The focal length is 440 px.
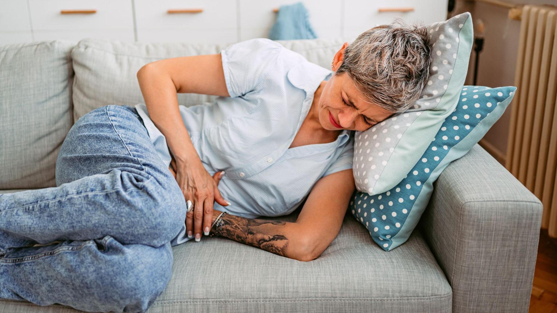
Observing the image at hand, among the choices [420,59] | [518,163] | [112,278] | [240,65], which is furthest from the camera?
[518,163]

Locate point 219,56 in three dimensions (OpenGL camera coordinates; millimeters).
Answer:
(-186, 313, -1384)

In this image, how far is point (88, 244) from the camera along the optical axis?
95 centimetres

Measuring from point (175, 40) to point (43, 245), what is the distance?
2.04 metres

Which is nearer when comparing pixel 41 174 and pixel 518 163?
pixel 41 174

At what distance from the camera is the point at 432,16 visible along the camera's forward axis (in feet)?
9.20

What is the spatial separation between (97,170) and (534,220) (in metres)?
1.05

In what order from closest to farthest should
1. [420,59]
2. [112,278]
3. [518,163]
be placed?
[112,278]
[420,59]
[518,163]

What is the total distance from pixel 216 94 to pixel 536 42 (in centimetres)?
135

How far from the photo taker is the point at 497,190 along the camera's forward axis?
1.02 meters

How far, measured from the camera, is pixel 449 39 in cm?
112

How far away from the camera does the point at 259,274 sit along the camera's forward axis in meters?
1.07

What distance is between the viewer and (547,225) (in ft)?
5.99

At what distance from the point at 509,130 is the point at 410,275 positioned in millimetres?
1355

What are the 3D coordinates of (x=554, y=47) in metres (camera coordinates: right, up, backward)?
(1.06, 0.42, -1.68)

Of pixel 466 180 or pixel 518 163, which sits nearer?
pixel 466 180

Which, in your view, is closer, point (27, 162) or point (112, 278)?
point (112, 278)

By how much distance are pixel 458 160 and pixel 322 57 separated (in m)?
0.66

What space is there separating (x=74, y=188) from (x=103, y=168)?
14cm

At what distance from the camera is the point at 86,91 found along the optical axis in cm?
155

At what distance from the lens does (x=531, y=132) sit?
193 centimetres

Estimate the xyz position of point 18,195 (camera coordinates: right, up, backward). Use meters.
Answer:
(-0.59, -0.09, -1.00)

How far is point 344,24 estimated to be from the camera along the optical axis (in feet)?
9.22
